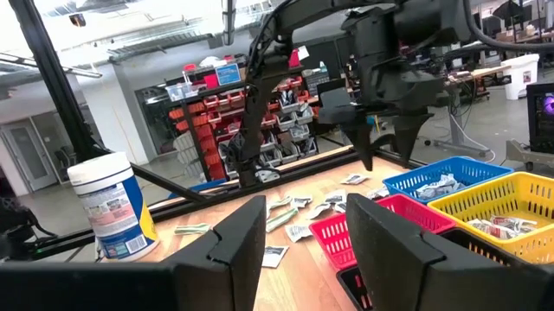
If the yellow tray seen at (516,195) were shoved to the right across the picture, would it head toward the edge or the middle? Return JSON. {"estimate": "the edge"}
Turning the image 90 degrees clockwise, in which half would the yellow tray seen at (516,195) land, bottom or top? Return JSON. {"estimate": "bottom"}
